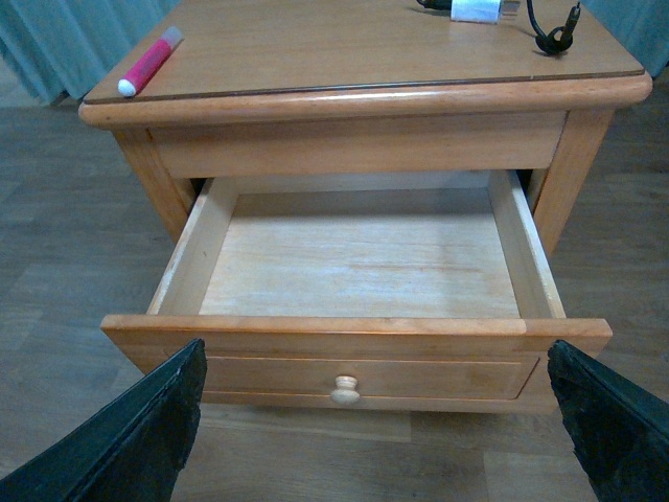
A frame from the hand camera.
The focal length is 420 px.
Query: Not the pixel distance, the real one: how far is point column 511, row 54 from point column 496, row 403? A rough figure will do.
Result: ~30 cm
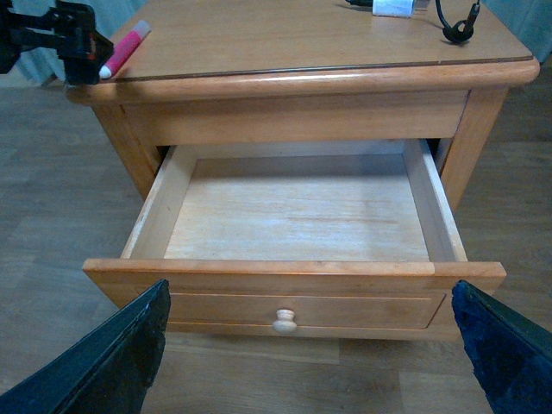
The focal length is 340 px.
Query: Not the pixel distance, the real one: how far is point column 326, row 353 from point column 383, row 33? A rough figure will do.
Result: ~53 cm
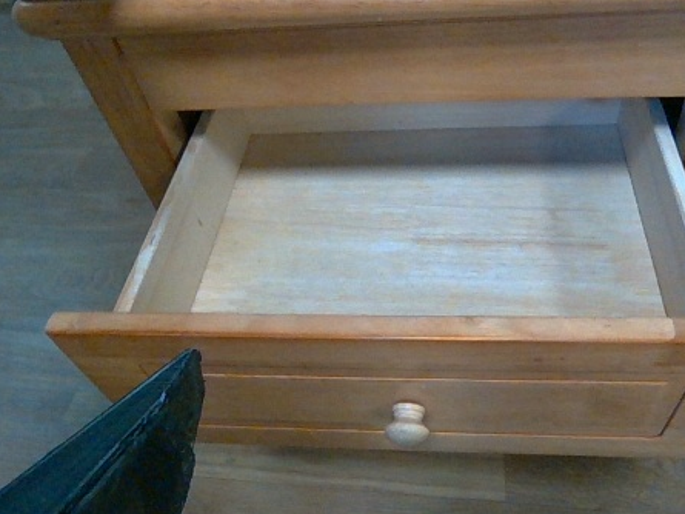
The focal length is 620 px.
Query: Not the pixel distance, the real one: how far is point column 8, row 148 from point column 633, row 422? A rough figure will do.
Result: ~116 cm
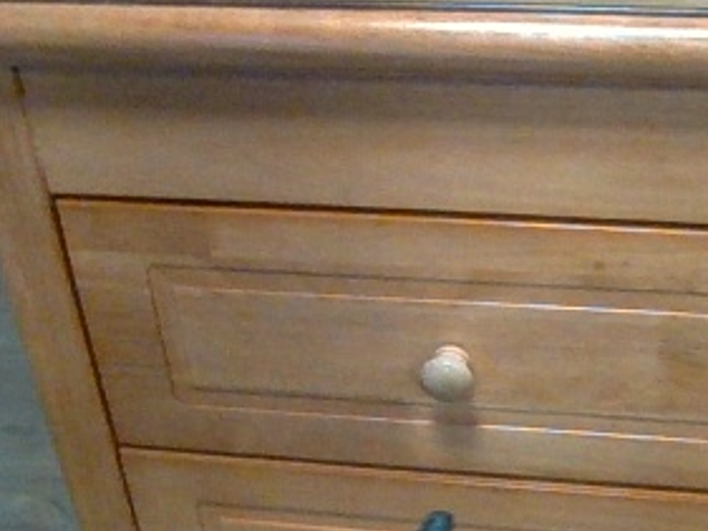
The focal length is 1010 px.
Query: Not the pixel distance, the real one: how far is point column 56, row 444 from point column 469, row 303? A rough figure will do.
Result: ~26 cm
